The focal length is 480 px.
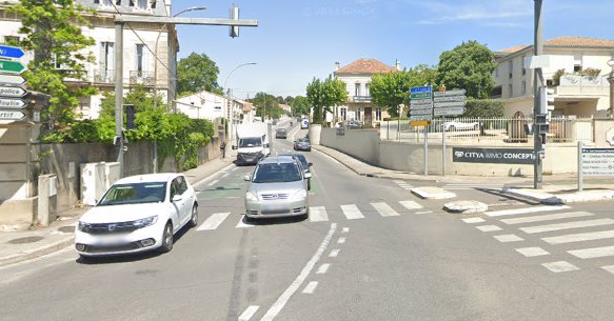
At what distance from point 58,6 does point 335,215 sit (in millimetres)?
9840

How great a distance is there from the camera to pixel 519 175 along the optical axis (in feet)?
70.0

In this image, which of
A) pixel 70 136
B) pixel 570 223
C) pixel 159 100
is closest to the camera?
pixel 570 223

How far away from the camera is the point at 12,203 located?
13.0 m

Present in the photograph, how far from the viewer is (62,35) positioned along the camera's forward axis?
14.0 m

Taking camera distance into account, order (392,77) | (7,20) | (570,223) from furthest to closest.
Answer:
(392,77)
(7,20)
(570,223)

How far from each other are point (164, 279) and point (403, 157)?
2094 centimetres

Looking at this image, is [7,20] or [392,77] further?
[392,77]

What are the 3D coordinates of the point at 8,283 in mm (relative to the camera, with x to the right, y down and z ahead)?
(-4856, 2013, 8820)

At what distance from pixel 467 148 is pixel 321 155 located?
1136 inches

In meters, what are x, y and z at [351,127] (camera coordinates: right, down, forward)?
(4.73, -3.38, 48.78)

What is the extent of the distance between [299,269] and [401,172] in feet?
65.3

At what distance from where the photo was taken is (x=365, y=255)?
895 centimetres

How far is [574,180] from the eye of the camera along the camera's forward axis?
19003 millimetres

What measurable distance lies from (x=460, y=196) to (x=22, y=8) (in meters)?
14.0

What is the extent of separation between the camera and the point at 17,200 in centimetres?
1309

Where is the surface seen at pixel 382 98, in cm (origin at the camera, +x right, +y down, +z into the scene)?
(1041, -839, 6330)

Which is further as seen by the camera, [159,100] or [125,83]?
[125,83]

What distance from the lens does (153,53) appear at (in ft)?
130

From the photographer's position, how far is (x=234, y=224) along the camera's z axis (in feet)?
43.7

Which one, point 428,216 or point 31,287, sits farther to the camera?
point 428,216

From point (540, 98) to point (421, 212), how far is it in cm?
557

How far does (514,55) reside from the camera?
57715 mm
